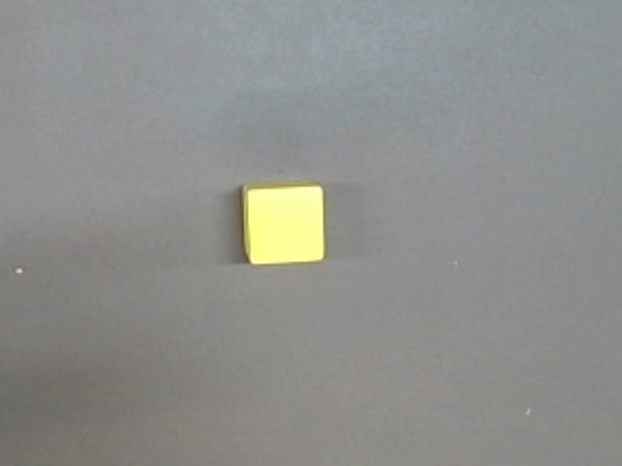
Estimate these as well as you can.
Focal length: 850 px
**Question:** Could you tell me the width of the block at (284, 225), in cm?
**Answer:** about 5.5 cm

**Question:** Give me the depth of the block at (284, 225). Give it in cm.
**Answer:** about 55.9 cm

